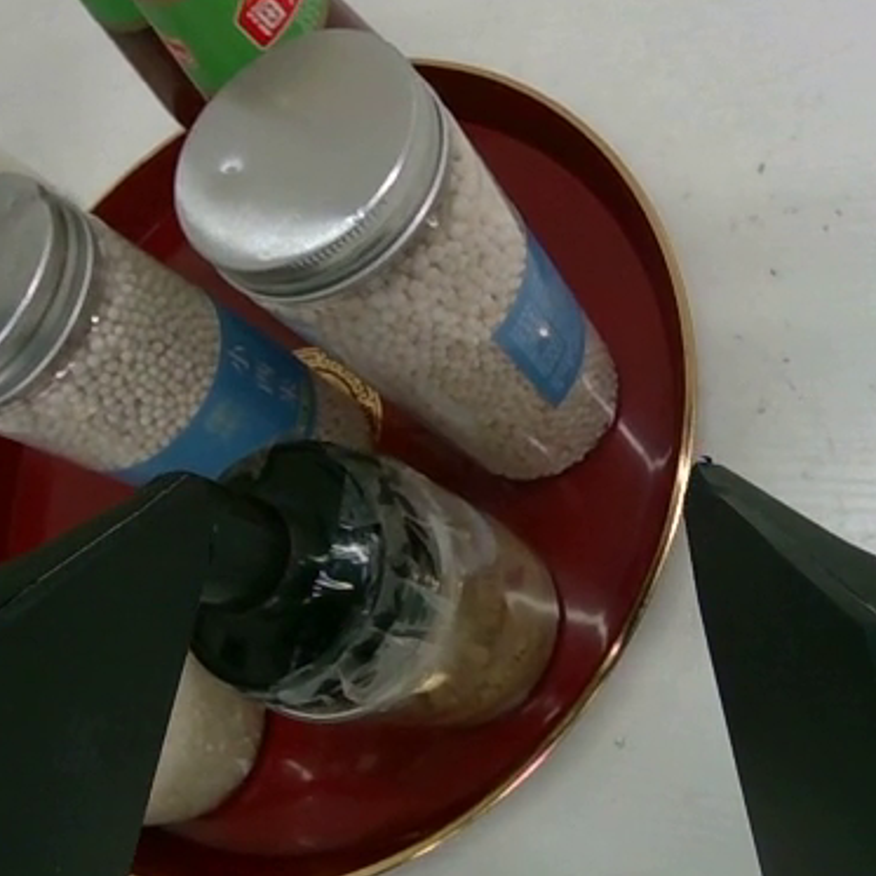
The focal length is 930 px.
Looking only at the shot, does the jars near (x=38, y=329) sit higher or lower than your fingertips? The jars near (x=38, y=329) is higher in the shot.
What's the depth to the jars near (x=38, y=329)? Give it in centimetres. Measured from the camera, the jars near (x=38, y=329) is 20.2 centimetres away.
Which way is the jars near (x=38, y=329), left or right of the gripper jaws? Aligning the TCP with the jars near (x=38, y=329) requires a shift to the left.
